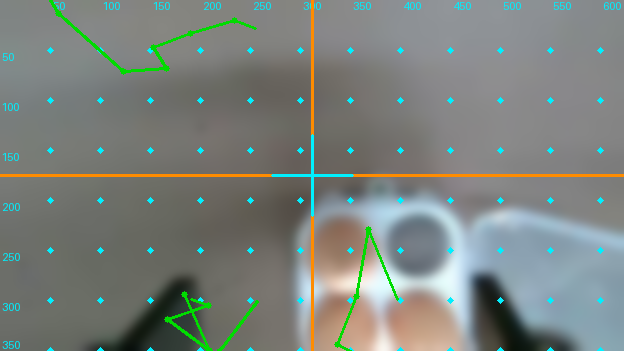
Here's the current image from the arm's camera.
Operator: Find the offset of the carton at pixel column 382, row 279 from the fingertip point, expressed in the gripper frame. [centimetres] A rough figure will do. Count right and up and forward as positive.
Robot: (2, -6, 12)
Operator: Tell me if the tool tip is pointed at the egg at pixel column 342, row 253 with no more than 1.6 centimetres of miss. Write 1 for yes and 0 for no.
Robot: 0
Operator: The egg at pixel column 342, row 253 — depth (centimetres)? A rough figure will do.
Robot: 26
